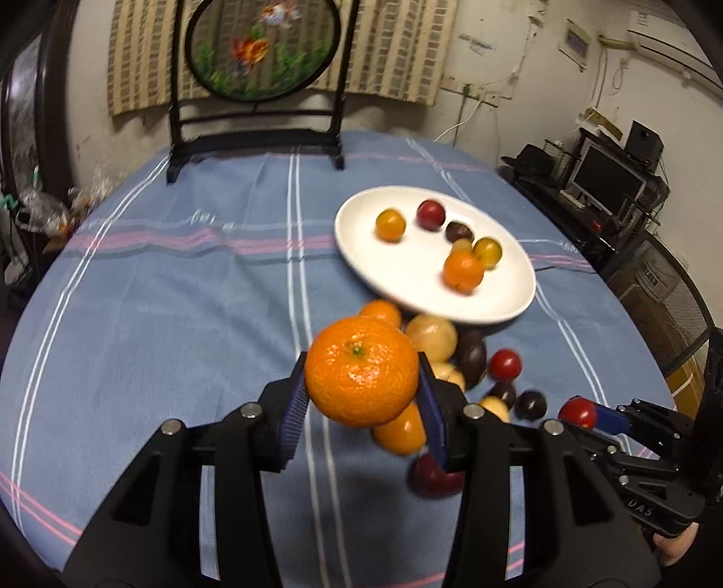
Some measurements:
Is the large orange mandarin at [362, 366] skinnier than 0.024 m? True or false?
False.

Which direction on screen, down or up, brings the white plate at [405, 270] to the large orange mandarin?
Down.

Vertically in the frame, which direction is the red apple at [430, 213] from the large orange mandarin: down or up?
Up.

which direction in depth does the red apple travel to get to the large orange mandarin: farther from the camera or closer to it?
Closer.

